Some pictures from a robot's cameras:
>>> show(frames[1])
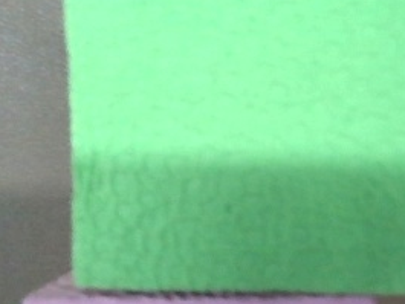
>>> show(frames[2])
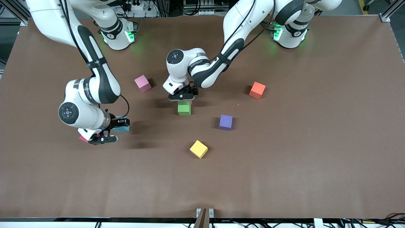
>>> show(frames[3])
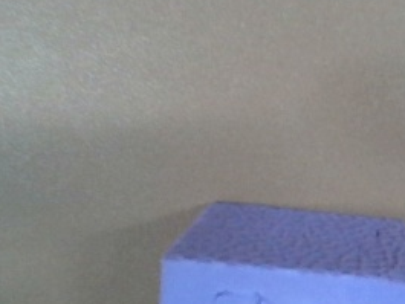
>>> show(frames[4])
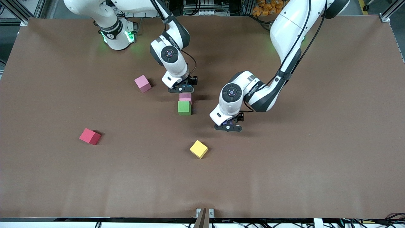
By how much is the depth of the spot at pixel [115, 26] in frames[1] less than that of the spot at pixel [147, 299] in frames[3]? 0.101 m
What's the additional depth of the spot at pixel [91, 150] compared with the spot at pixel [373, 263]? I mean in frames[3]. 0.061 m
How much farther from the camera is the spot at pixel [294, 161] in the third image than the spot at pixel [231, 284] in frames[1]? 0.084 m
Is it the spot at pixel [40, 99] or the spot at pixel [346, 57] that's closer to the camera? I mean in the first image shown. The spot at pixel [346, 57]
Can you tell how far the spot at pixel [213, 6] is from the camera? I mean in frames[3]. 0.175 m
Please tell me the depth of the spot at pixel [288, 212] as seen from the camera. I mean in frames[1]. 0.089 m
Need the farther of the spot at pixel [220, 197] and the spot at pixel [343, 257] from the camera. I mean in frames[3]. The spot at pixel [220, 197]
